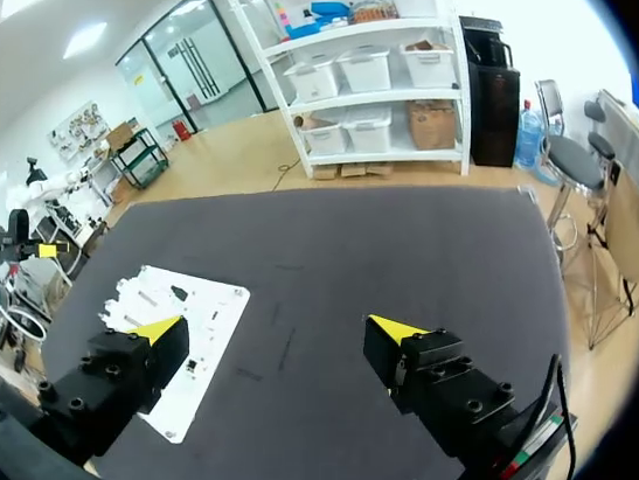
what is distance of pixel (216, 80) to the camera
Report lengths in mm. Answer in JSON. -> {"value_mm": 2625}
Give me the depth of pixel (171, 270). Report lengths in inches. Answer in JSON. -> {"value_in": 16.8}
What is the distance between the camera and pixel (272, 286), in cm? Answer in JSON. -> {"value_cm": 34.7}
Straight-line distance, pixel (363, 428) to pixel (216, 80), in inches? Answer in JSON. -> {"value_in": 144.3}
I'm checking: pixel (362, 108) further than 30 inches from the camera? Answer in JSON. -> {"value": true}
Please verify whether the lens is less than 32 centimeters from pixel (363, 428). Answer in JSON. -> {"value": true}
